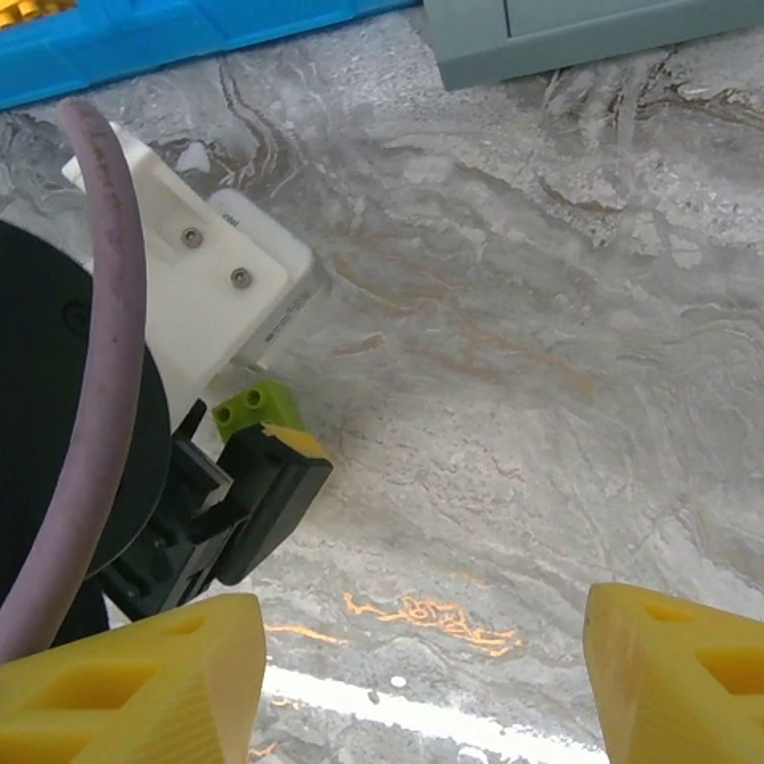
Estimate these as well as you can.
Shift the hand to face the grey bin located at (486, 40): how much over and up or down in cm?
Right 2.9 centimetres; up 9.1 centimetres.
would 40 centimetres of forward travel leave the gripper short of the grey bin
No.
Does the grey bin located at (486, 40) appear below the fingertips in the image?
No.
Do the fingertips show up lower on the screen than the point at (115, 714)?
No.
